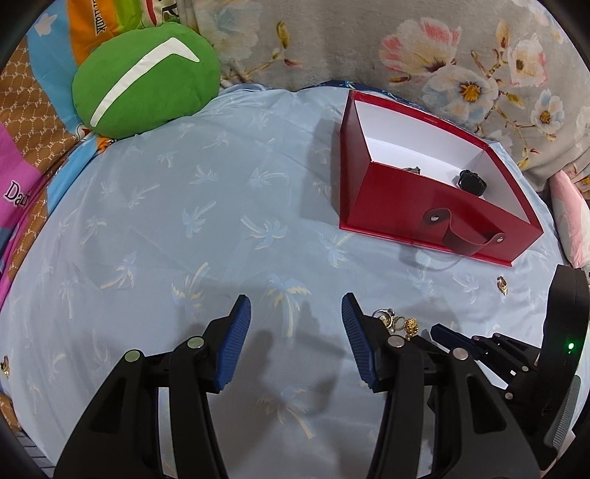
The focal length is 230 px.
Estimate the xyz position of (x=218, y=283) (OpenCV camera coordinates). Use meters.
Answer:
(-0.070, 0.041, 0.196)

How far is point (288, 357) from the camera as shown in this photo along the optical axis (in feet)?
0.540

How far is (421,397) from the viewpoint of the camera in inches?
1.85

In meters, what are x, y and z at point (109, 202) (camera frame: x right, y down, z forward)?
(-0.262, -0.052, 0.237)

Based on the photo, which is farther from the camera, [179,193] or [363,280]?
[179,193]

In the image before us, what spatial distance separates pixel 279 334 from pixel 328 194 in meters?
0.181

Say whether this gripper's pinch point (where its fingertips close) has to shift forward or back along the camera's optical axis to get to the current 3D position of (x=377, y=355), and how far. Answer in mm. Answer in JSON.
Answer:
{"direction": "back", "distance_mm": 59}

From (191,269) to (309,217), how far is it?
13.9 cm

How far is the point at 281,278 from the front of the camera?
0.207 meters

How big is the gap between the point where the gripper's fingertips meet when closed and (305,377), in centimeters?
8.0

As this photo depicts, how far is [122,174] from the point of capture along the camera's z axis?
0.274m

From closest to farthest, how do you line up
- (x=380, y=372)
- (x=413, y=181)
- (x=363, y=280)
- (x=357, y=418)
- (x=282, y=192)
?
(x=380, y=372)
(x=357, y=418)
(x=413, y=181)
(x=363, y=280)
(x=282, y=192)

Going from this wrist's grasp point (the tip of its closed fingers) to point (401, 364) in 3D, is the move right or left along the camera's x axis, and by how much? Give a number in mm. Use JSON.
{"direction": "right", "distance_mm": 37}

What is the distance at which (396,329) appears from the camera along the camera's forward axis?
18.6cm

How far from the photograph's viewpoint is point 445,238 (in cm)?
20.1

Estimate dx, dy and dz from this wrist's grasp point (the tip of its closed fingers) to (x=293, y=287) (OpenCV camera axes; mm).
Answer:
(-1, 9, 73)

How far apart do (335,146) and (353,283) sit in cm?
24.8

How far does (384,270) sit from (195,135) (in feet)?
1.205

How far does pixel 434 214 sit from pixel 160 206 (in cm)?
32.0

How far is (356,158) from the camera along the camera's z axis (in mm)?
234

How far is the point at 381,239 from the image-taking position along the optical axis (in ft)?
0.817

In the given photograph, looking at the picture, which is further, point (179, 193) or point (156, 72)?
point (156, 72)

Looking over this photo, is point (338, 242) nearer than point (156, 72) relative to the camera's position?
Yes

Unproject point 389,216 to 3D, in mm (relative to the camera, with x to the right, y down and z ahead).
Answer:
(102, -24, 229)

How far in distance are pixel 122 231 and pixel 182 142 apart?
0.647ft

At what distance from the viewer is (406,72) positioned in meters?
0.376

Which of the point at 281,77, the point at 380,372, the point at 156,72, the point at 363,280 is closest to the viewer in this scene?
the point at 380,372
